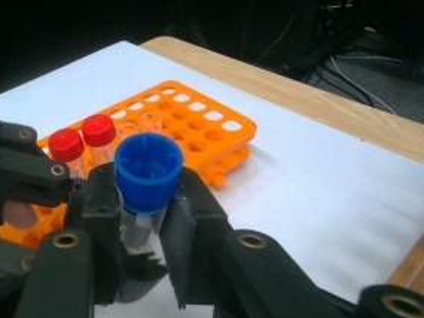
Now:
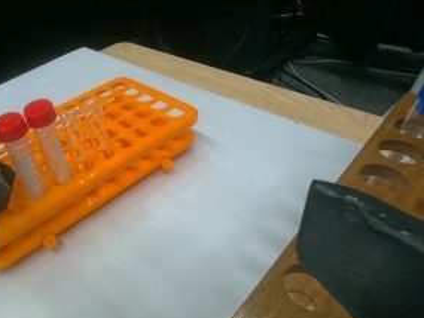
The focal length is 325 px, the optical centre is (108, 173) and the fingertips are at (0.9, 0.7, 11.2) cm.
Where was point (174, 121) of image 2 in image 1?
[231, 135]
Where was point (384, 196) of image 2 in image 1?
out of view
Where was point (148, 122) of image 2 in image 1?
[202, 135]
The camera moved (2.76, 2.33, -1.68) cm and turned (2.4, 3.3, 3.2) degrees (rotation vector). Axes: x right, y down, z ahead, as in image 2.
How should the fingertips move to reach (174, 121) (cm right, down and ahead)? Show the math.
In image 1: (231, 135)
Lens distortion: small
Corrected for the turn = (231, 135) rotated by (-2.4, -3.3, -3.2) degrees = (208, 143)
Parallax in x = 208 - 174 = 34 px
Pixels from centre = 208 - 108 = 100 px
Depth = (focal length * move right - pixels from centre * move ahead) / parallax = (325 * 2.76 - 100 * (-1.68)) / 34 = (897 - (-168)) / 34 = 1065 / 34 = 31.3 cm
Right of the camera = (x - centre x) * depth / focal length = (174 - 108) * 31.3 / 325 = 6.4 cm
Down from the camera = (y - centre y) * depth / focal length = (121 - 173) * 31.3 / 325 = -5.0 cm
From the fingertips = (right, down, depth) - fingertips = (6.4, -5.0, 31.3) - (0.9, 0.7, 11.2) = (5.5, -5.7, 20.1) cm
Between the fingers? no
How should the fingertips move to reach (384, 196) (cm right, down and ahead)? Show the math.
In image 1: out of view, so can't triangulate
Estimated depth ~ 17.1 cm
Right of the camera ~ 14.7 cm
Down from the camera ~ 1.3 cm
From the fingertips = (right, down, depth) - fingertips = (14.7, 1.3, 17.1) - (0.9, 0.7, 11.2) = (13.8, 0.6, 5.9) cm
Between the fingers? no
